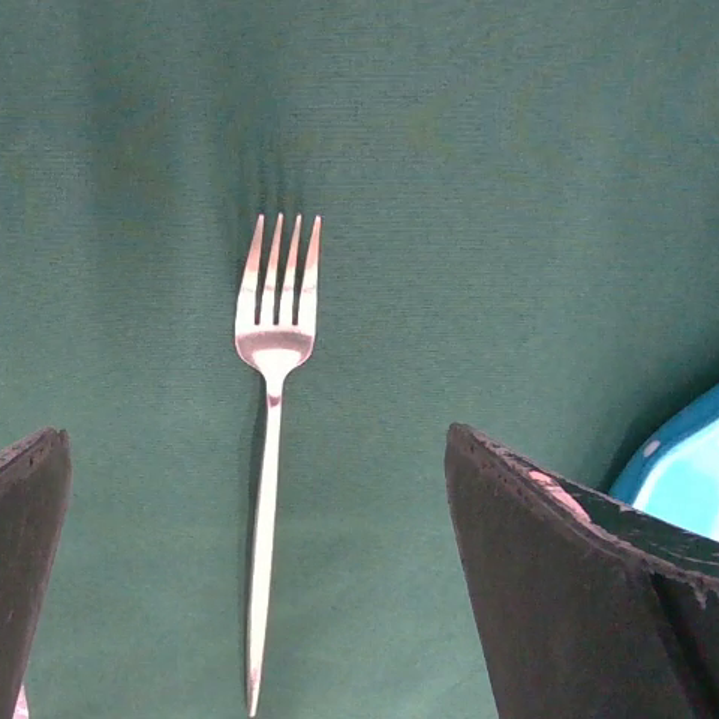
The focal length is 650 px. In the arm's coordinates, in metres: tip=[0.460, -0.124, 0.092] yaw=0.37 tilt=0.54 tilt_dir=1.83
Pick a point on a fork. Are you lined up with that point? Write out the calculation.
Fork: pixel (273, 333)
Spot straight below the gripper: (241, 341)
Gap right in the picture ≈ 0.011 m
Gap up in the picture ≈ 0.003 m
Picture right, in the arm's axes = (cos(yaw), sin(yaw)) = (cos(0.37), sin(0.37)) = (0.932, 0.362)
Picture up, in the arm's axes = (-sin(yaw), cos(yaw)) = (-0.362, 0.932)
Move = gap right × picture right + gap up × picture up = 0.011 × (0.932, 0.362) + 0.003 × (-0.362, 0.932) = (0.009, 0.007) m
Goal = tip + move = (0.460, -0.124) + (0.009, 0.007) = (0.469, -0.117) m
Length of the move = √(0.009² + 0.007²) = 0.011 m
Lined up (within 0.02 m)? 0.011 < 0.02, so yes
